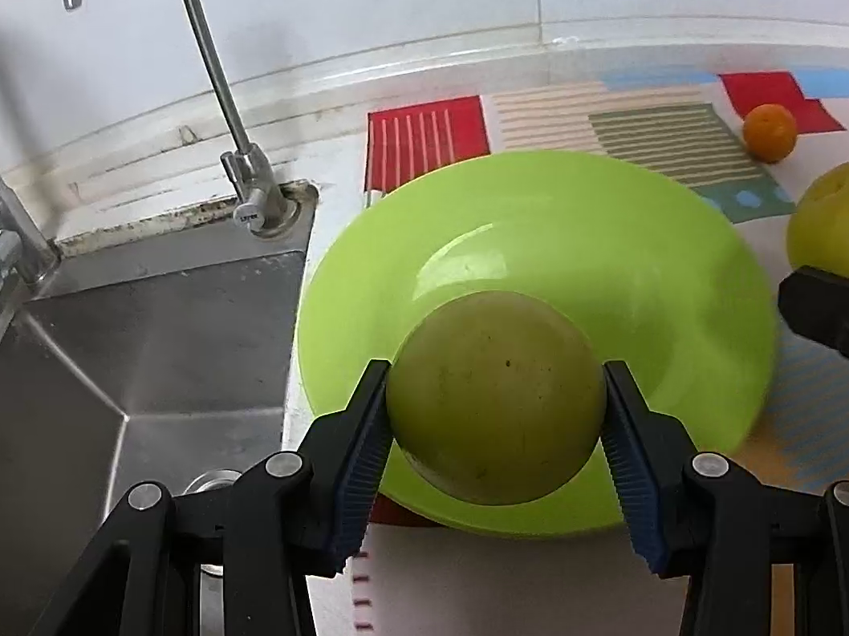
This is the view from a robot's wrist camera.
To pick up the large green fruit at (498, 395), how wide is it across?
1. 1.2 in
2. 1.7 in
2. 1.7 in
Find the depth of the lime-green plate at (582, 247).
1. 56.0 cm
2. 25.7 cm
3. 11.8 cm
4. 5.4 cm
2. 25.7 cm
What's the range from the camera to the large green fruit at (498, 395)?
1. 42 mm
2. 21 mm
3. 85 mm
3. 85 mm
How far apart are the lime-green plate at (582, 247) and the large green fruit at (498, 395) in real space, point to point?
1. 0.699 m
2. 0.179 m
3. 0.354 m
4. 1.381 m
2. 0.179 m
